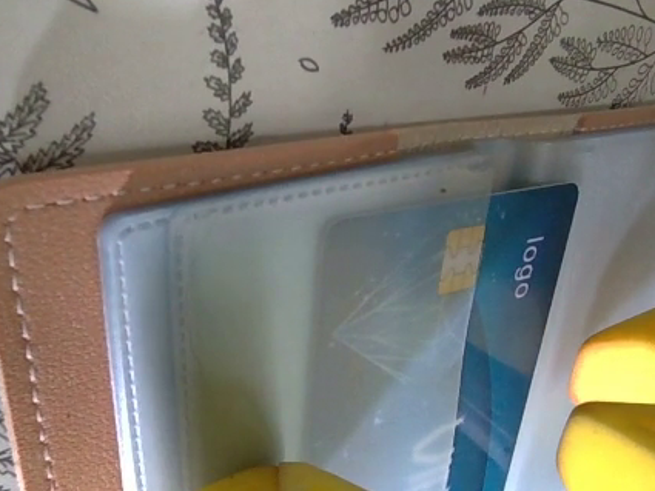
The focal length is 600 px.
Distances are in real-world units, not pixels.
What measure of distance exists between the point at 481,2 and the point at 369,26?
0.074 ft

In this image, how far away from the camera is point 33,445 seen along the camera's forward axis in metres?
0.07

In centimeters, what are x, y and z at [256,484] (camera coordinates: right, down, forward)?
(-1.0, 3.3, 8.2)

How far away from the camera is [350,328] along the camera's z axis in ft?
0.32

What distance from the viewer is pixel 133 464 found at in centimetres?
8.2

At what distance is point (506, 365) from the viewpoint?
0.429 feet

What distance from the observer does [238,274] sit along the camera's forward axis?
81 mm

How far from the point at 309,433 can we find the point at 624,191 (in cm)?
8.9

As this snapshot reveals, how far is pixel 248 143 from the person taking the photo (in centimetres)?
8.1

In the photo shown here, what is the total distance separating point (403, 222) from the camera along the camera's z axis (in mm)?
98

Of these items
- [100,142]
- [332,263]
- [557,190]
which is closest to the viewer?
[100,142]

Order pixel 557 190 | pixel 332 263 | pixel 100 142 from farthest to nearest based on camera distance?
1. pixel 557 190
2. pixel 332 263
3. pixel 100 142

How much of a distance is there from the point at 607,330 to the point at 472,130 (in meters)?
0.05

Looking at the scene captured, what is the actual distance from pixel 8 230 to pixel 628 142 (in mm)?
119

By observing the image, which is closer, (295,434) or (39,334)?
(39,334)

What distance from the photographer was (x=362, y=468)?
0.11 metres

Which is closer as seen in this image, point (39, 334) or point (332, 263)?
point (39, 334)

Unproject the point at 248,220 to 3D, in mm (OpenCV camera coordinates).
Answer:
(-11, -3, 80)

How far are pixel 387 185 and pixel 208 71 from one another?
0.108 feet

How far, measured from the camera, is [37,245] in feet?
0.22

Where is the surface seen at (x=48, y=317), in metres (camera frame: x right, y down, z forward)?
(-0.034, 0.009, 0.069)

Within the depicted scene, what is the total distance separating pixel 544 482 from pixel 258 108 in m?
0.14

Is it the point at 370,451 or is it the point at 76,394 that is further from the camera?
the point at 370,451
